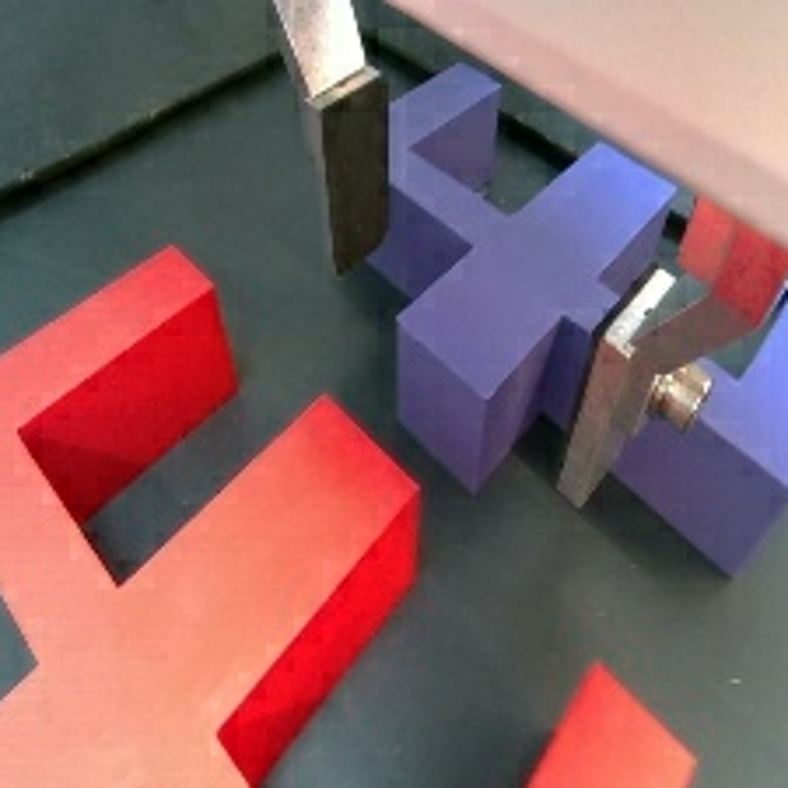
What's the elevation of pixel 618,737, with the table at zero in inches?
1.2
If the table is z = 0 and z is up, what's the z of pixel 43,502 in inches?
1.2
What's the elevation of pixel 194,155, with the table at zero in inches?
0.0
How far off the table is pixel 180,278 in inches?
1.2
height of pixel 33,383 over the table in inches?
1.2
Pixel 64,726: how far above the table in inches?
1.2
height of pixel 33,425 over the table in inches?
1.1
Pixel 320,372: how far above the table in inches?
0.0
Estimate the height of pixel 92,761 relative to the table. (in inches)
1.2
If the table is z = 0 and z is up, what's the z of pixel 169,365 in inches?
0.8
